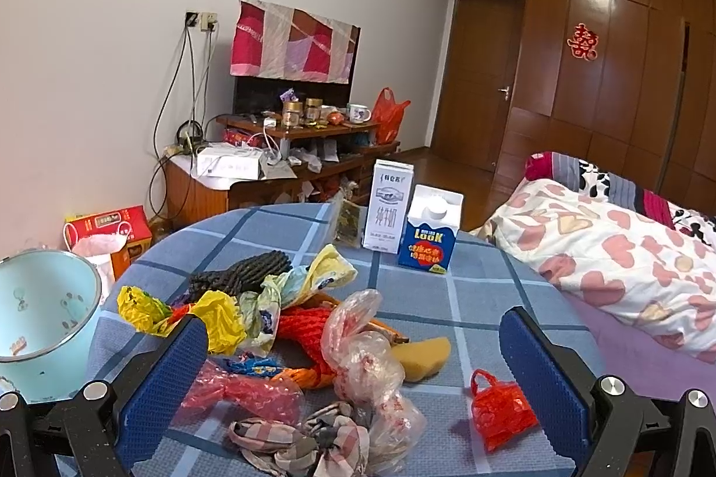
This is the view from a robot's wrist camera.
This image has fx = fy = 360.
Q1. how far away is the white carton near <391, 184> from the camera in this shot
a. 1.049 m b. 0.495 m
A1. b.

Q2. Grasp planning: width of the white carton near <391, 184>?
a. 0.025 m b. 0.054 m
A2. b.

